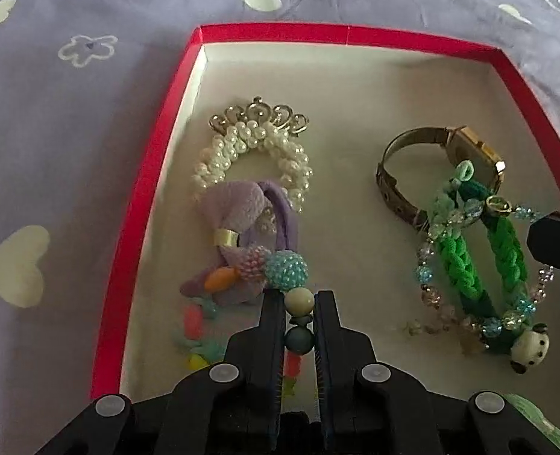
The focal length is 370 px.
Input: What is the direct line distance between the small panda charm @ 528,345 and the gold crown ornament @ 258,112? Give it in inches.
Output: It's about 6.8 inches.
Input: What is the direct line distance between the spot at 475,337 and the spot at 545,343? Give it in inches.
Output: It's about 1.2 inches.
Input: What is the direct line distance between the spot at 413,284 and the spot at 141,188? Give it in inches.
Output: It's about 4.7 inches.
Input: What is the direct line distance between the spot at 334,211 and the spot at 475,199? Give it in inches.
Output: It's about 2.5 inches.
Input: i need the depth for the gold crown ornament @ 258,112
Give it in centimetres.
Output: Close to 19.3 centimetres.
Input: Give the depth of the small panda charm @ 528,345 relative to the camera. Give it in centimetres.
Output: 11.7 centimetres, roughly.
